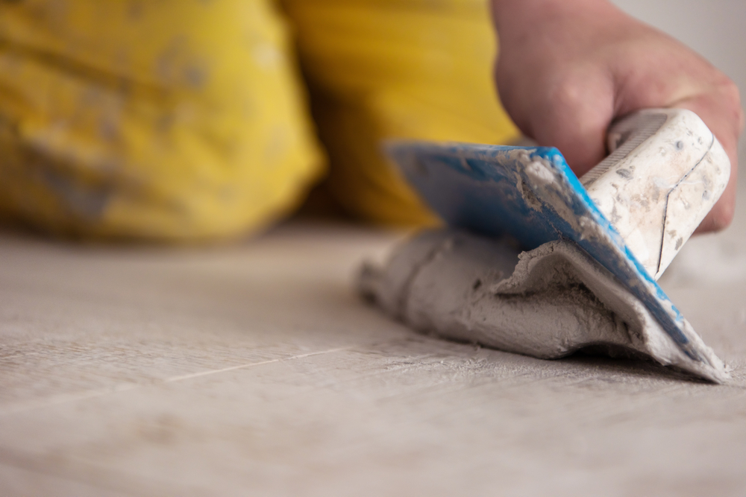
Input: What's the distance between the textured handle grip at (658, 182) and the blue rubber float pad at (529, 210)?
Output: About 2.0 inches
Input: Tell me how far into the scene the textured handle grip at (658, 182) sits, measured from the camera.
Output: About 14.1 inches
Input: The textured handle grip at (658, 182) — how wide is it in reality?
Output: About 2.0 inches
